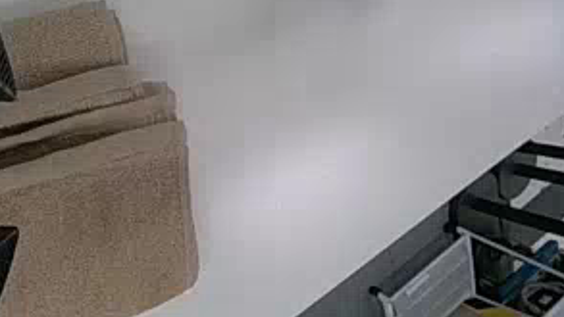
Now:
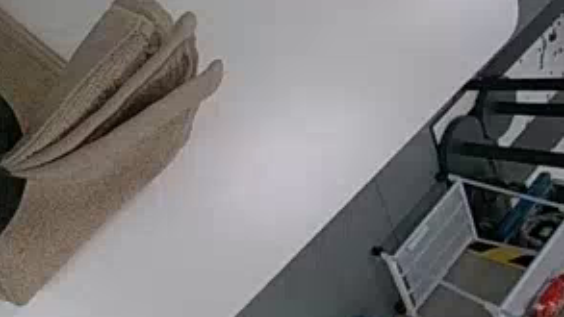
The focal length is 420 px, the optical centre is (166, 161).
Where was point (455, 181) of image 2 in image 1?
[463, 234]
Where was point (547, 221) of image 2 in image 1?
[549, 290]
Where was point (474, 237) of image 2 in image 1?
[472, 293]
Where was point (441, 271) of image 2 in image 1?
out of view
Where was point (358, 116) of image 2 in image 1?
[413, 163]
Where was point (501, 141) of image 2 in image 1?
[514, 202]
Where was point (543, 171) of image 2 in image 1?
[551, 239]
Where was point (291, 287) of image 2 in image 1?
hidden
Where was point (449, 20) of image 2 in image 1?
[514, 82]
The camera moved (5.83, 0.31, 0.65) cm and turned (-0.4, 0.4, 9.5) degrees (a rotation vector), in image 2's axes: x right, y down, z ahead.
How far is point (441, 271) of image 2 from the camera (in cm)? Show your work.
In image 1: out of view, so can't triangulate
Depth ~ 197.3 cm
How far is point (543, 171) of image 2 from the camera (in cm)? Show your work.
In image 1: (551, 239)
Lens distortion: small
With the camera's turn undone = (551, 239) rotated by (0.4, -0.4, -9.5) degrees = (553, 172)
Parallax in x = 553 - 543 = 10 px
Pixels from centre = 553 - 166 = 387 px
Depth = (focal length * move right - pixels from centre * move ahead) / parallax = (420 * 5.83 - 387 * 0.65) / 10 = (2448.6 - 251.55) / 10 = 2197.05 / 10 = 219.7 cm
